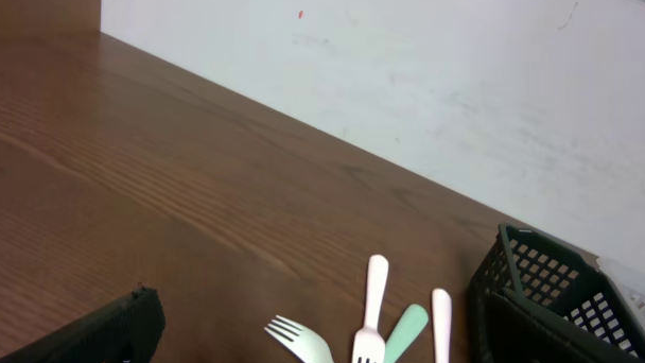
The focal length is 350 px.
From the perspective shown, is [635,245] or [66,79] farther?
[635,245]

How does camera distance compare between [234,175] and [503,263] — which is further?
[234,175]

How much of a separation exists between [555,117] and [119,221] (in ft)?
1.923

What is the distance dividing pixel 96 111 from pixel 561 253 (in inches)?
22.08

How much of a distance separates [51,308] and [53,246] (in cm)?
5.7

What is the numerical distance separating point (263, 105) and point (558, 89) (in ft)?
1.536

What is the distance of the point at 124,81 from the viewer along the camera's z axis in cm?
52.2

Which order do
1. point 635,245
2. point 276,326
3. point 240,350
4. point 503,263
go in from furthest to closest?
1. point 635,245
2. point 503,263
3. point 276,326
4. point 240,350

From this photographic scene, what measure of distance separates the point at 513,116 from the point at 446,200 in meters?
0.167

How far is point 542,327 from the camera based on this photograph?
0.073 metres

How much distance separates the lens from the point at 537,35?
1.546 ft

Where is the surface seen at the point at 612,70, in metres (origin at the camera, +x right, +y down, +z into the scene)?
(0.395, -0.151, 0.468)

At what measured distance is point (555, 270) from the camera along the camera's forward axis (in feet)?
1.198

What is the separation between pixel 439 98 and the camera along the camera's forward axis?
21.45 inches

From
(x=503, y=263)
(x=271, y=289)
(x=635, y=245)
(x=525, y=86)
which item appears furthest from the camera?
(x=635, y=245)

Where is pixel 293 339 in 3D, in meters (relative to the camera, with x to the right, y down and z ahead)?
(-0.024, 0.127, 0.276)

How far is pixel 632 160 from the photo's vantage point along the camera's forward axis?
1.691ft

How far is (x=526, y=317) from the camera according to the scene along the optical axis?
7.8cm

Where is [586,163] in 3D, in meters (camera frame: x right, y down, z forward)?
(0.411, -0.027, 0.535)

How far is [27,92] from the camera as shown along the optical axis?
0.409m

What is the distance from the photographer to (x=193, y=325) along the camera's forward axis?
25.6cm

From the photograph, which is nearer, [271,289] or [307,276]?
[271,289]

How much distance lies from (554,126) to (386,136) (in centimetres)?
25.3
